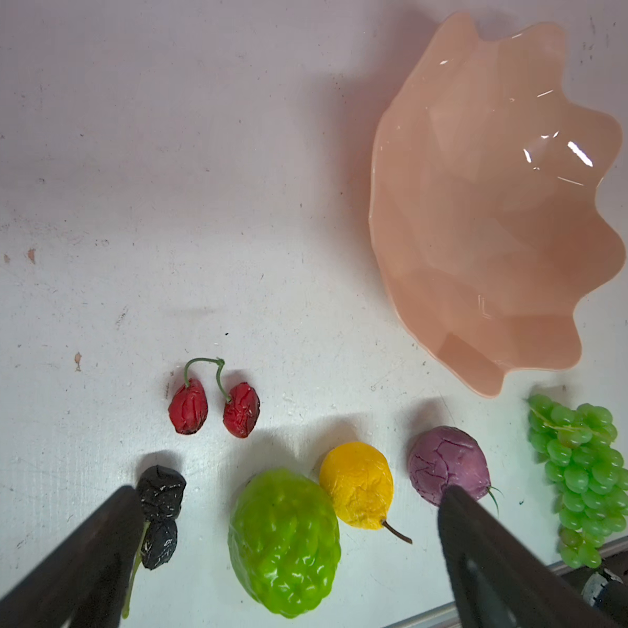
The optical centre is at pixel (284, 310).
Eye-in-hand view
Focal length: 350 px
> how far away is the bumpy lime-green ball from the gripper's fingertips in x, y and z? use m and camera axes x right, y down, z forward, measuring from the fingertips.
(-0.001, 0.070, 0.117)
